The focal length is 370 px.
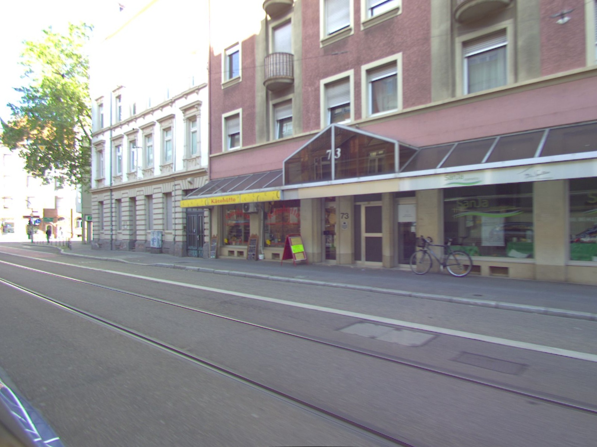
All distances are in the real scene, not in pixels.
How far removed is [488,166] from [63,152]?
119 ft

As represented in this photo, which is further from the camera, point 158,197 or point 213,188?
point 158,197

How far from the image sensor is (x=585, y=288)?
7.74 meters

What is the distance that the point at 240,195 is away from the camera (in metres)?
14.4

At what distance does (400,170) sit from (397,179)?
0.25m

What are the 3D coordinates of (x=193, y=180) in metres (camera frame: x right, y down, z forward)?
(-5.44, -2.18, 19.55)

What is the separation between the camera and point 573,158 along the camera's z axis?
23.6 feet

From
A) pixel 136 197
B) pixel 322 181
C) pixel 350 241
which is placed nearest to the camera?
pixel 322 181

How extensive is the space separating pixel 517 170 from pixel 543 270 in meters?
2.70

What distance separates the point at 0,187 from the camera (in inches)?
2598

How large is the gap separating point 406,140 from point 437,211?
219cm

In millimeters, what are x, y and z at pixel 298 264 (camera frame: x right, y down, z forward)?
(20, 1492, 13973)

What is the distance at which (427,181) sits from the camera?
9.34m

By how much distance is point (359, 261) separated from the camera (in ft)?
43.4

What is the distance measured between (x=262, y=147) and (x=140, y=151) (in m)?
11.7

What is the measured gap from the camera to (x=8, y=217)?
6632 centimetres

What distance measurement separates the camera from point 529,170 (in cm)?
774

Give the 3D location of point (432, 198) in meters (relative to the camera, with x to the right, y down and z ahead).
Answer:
(3.93, -0.72, 10.75)

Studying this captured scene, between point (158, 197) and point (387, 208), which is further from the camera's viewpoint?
point (158, 197)

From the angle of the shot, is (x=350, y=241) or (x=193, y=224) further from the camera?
(x=193, y=224)

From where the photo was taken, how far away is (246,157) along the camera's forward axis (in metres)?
16.7

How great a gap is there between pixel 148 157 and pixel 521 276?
71.0 ft

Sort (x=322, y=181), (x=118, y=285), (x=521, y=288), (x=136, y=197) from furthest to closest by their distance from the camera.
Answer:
(x=136, y=197), (x=322, y=181), (x=118, y=285), (x=521, y=288)
